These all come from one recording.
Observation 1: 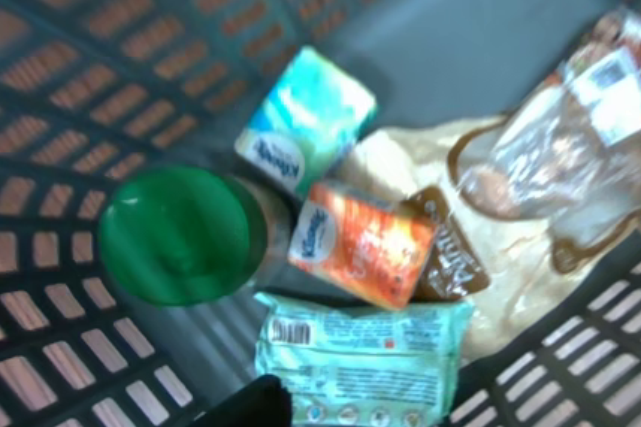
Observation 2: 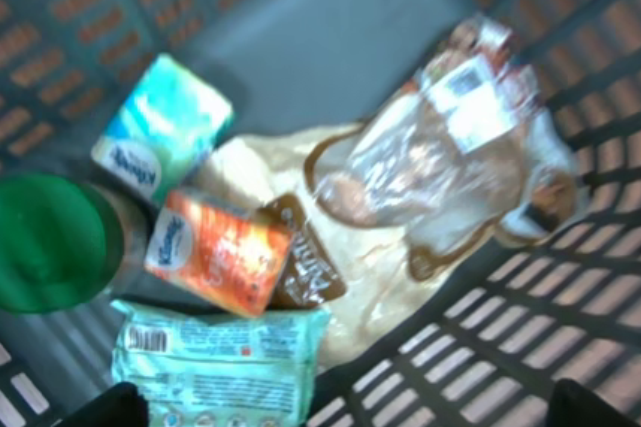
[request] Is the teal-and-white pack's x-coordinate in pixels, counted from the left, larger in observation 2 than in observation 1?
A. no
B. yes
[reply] A. no
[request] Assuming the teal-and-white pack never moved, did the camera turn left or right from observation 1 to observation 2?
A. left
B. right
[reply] B. right
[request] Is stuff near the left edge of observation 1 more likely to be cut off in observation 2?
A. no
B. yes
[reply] B. yes
